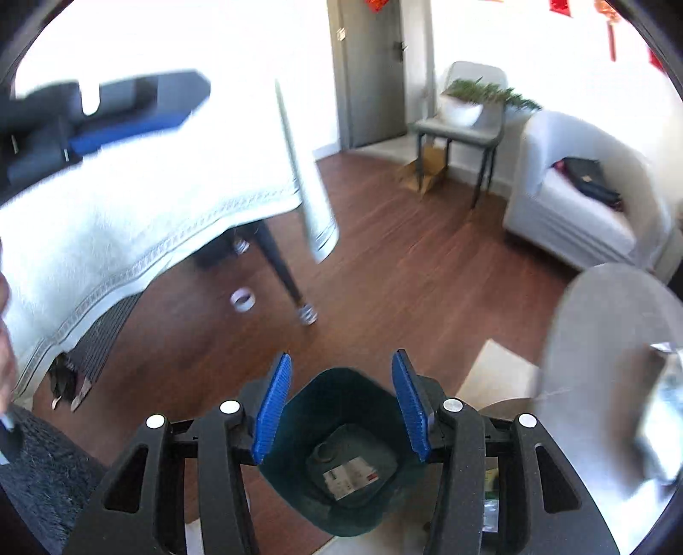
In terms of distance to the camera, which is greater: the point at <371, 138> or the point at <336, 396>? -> Farther: the point at <371, 138>
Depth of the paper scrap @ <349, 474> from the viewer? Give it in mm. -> Around 489 mm.
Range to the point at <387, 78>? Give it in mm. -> About 1852 mm.
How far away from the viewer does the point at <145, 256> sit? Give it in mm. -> Maybe 322 mm.
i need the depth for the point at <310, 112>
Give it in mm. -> Maybe 1689 mm.
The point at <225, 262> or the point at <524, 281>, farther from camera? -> It would be the point at <225, 262>.
